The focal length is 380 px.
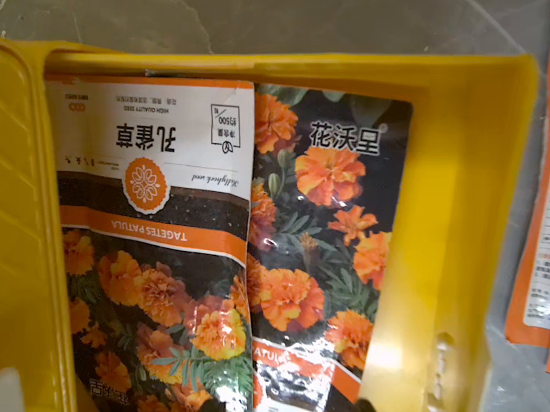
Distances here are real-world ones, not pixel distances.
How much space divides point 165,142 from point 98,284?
0.280 feet

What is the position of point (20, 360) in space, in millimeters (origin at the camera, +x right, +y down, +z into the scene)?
(-73, 42, 110)

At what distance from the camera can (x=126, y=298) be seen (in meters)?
0.19

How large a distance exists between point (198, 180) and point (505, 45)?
6.48 inches

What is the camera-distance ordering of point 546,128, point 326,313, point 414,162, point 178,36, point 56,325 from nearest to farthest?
point 56,325, point 414,162, point 326,313, point 546,128, point 178,36

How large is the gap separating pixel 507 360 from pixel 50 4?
0.38 meters

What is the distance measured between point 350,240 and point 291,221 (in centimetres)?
2.6

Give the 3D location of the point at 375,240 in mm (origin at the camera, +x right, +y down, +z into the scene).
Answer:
(42, 13, 156)

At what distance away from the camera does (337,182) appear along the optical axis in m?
0.15

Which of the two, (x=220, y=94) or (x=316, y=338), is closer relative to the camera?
(x=220, y=94)

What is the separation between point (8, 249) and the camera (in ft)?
0.34

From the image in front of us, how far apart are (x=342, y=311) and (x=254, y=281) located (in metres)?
0.04

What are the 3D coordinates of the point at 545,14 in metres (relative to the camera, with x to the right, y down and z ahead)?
(0.130, -0.086, 0.181)

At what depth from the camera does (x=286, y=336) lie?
6.97 inches

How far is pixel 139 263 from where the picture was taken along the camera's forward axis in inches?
7.34

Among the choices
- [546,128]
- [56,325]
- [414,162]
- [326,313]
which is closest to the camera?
[56,325]

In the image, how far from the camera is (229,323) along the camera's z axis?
0.18m

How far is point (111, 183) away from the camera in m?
0.18

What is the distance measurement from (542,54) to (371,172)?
0.379ft

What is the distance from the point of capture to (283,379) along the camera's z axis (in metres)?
0.18

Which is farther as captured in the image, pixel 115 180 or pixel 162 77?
pixel 115 180

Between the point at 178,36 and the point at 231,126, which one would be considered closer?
the point at 231,126

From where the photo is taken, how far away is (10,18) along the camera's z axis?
0.972 feet
